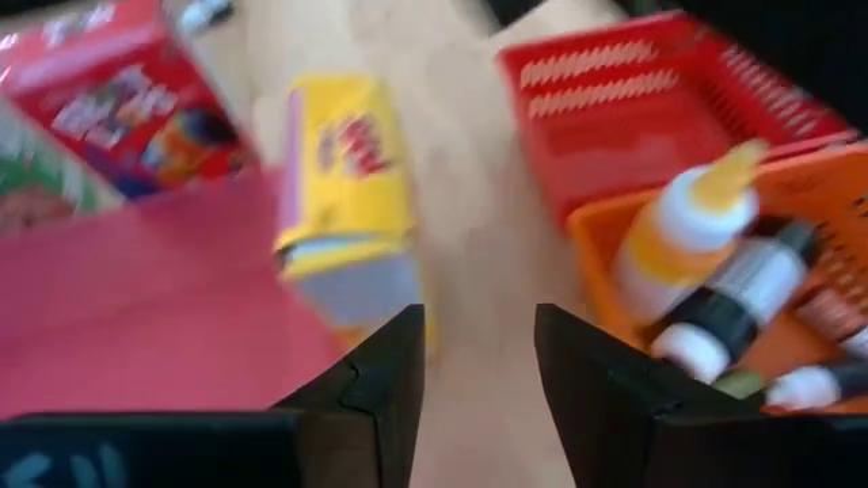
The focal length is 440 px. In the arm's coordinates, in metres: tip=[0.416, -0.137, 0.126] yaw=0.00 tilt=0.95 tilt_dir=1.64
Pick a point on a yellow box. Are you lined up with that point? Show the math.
Yellow box: at (343, 176)
Where the gripper would land if it went straight down: (481, 423)
Gap right in the picture ~ -0.037 m
Gap up in the picture ~ 0.044 m
Picture right, in the arm's axes = (cos(yaw), sin(yaw)) = (cos(0.00), sin(0.00)) = (1.000, 0.000)
Picture up, in the arm's axes = (-sin(yaw), cos(yaw)) = (0.000, 1.000)
Move = gap right * picture right + gap up * picture up = -0.037 * (1.000, 0.000) + 0.044 * (0.000, 1.000) = (-0.037, 0.044) m
New position = tip + move = (0.416, -0.137) + (-0.037, 0.044) = (0.379, -0.093) m
Length of the move = sqrt((-0.037)**2 + 0.044**2) = 0.057 m
Lined up (within 0.02 m)? 0.057 >= 0.02, so no
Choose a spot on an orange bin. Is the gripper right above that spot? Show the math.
Orange bin: at (779, 353)
Where the gripper would land if it went straight down: (481, 423)
Gap right in the picture ~ 0.146 m
Gap up in the picture ~ 0.030 m
Picture right, in the arm's axes = (cos(yaw), sin(yaw)) = (cos(0.00), sin(0.00)) = (1.000, 0.000)
Picture up, in the arm's axes = (-sin(yaw), cos(yaw)) = (0.000, 1.000)
Move = gap right * picture right + gap up * picture up = 0.146 * (1.000, 0.000) + 0.030 * (0.000, 1.000) = (0.146, 0.030) m
New position = tip + move = (0.416, -0.137) + (0.146, 0.030) = (0.562, -0.107) m
Length of the move = sqrt(0.146**2 + 0.030**2) = 0.149 m
Lined up (within 0.02 m)? 0.149 >= 0.02, so no
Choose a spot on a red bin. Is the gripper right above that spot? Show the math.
Red bin: at (638, 100)
Where the gripper would land if it went straight down: (481, 423)
Gap right in the picture ~ 0.117 m
Gap up in the picture ~ 0.204 m
Picture right, in the arm's axes = (cos(yaw), sin(yaw)) = (cos(0.00), sin(0.00)) = (1.000, 0.000)
Picture up, in the arm's axes = (-sin(yaw), cos(yaw)) = (0.000, 1.000)
Move = gap right * picture right + gap up * picture up = 0.117 * (1.000, 0.000) + 0.204 * (0.000, 1.000) = (0.117, 0.204) m
New position = tip + move = (0.416, -0.137) + (0.117, 0.204) = (0.533, 0.067) m
Length of the move = sqrt(0.117**2 + 0.204**2) = 0.235 m
Lined up (within 0.02 m)? 0.235 >= 0.02, so no
